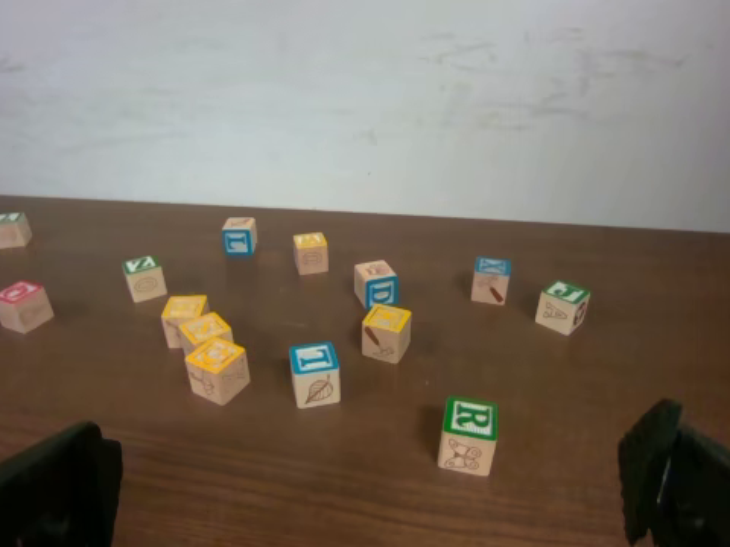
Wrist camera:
Query: What depth would a depth sensor at the camera report for point [662, 313]?
a: 45.3cm
b: 90.4cm
Result: a: 45.3cm
Query: Checking: how far is point [426, 60] from my camera right now?
a: 224.0cm
b: 111.1cm
c: 55.2cm
d: 451.2cm
Result: c: 55.2cm
Query: Please estimate how far point [662, 313] lies from point [470, 283].
a: 11.5cm
b: 17.2cm
Result: b: 17.2cm
Query: Point [470, 283] and point [432, 506]: which one is nearer to the camera?
a: point [470, 283]
b: point [432, 506]
Result: b: point [432, 506]
Query: Distance between point [432, 506] and point [385, 502] please
a: 1.3cm
b: 2.6cm
Result: b: 2.6cm
Query: Estimate how far from the lens point [385, 502] is.
a: 13.0cm
b: 59.9cm
c: 27.9cm
d: 128.8cm
Result: c: 27.9cm
